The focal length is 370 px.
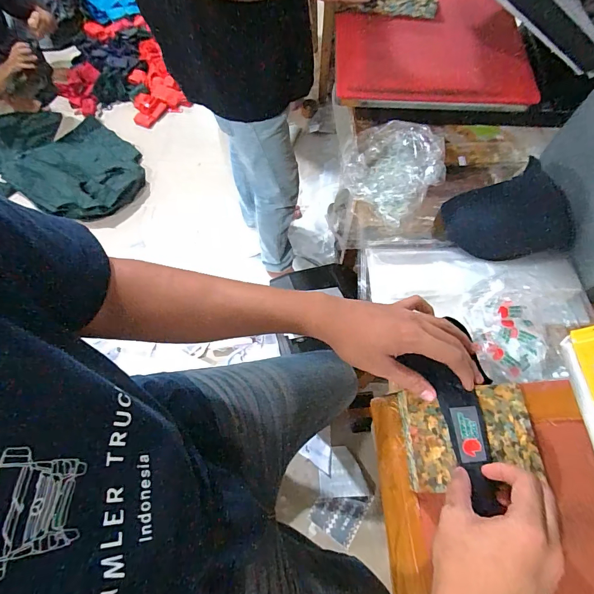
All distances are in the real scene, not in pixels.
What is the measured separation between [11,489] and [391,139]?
29.03 inches

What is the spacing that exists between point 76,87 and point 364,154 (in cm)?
188.3

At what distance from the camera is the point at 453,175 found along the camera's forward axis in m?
0.757

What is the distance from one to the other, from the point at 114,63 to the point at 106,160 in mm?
695

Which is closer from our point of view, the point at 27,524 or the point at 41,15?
the point at 27,524

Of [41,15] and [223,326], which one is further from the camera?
[41,15]

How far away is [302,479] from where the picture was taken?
3.858ft

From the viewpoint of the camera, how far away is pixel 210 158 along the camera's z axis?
71.01 inches

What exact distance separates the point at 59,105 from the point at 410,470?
2259mm

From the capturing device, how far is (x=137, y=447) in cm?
33.4

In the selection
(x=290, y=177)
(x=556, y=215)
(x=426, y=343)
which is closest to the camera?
(x=426, y=343)

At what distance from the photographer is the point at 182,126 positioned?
6.001ft

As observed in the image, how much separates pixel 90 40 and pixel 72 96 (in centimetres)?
40.5

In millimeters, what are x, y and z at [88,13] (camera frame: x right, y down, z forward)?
(-1207, -1641, 2131)

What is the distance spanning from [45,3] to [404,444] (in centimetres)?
240.2

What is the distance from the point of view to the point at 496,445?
40.1 centimetres

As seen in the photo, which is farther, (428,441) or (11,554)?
(428,441)

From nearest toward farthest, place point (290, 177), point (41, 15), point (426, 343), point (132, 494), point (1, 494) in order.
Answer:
1. point (1, 494)
2. point (132, 494)
3. point (426, 343)
4. point (290, 177)
5. point (41, 15)

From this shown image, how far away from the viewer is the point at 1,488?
22.4 centimetres

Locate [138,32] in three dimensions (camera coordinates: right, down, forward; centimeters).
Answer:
(-85.3, -142.6, 199.0)

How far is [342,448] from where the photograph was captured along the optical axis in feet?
3.978

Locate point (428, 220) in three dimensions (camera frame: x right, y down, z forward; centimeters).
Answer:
(24.0, -13.9, 67.1)

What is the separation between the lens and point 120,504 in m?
0.298
